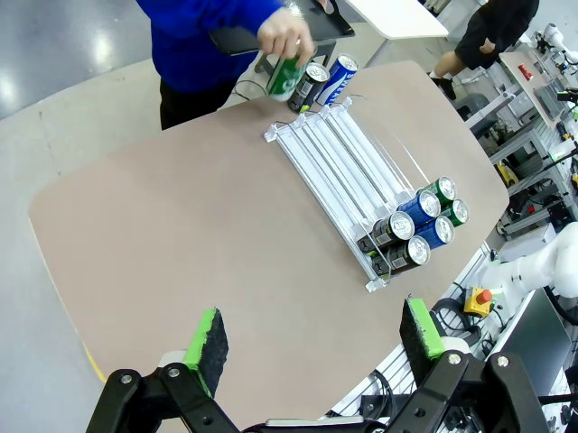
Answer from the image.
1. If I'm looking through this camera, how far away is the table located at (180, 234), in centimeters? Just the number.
52.7
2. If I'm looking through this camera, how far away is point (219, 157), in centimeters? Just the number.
59.9
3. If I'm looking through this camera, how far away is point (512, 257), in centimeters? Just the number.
198.1
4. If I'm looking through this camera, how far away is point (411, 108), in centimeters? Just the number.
87.2
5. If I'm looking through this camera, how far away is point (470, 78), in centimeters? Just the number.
309.2
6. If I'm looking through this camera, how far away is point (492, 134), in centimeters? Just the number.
273.1
